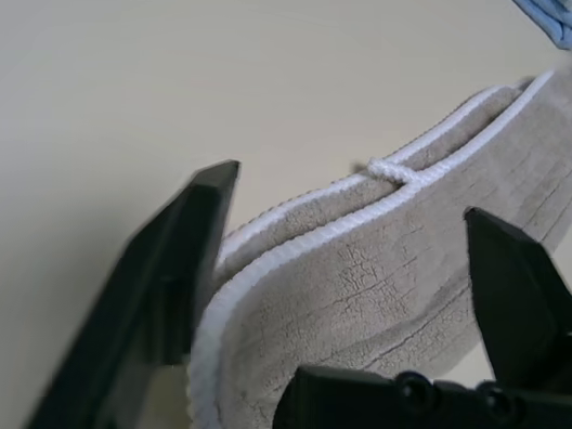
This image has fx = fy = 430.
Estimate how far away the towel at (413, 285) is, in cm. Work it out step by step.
Actual size ≈ 12.5 cm
Edges: (353, 176), (457, 362)
Size in the image = sqrt((457 - 353)^2 + (362 - 176)^2) = 213 px
Distance from the camera = focal length * actual size / size in the image = 430 * 12.5 / 213 = 25.2 cm
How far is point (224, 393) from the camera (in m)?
0.191
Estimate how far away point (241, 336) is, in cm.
20.6
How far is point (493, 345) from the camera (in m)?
0.107
